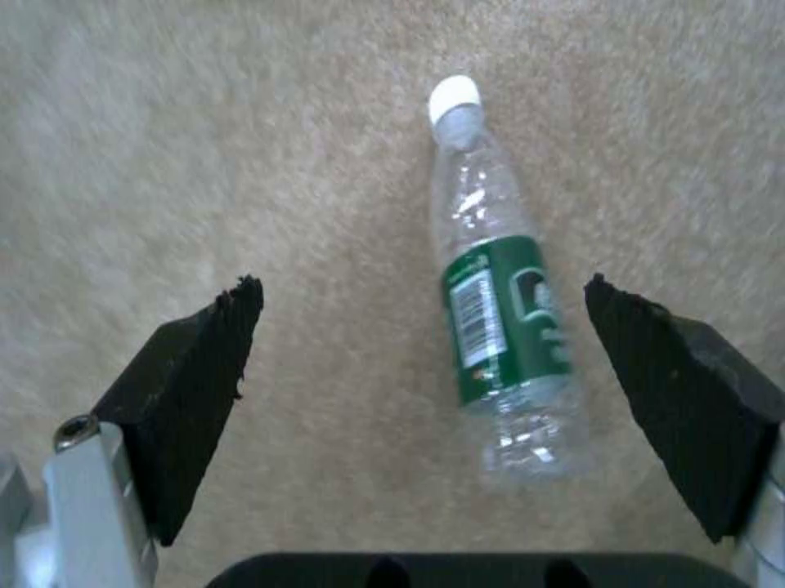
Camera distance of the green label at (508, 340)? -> Approximately 0.199 m.
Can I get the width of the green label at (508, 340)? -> Probably around 0.053 m.
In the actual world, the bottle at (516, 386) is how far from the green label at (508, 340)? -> I'd say 0.017 m.
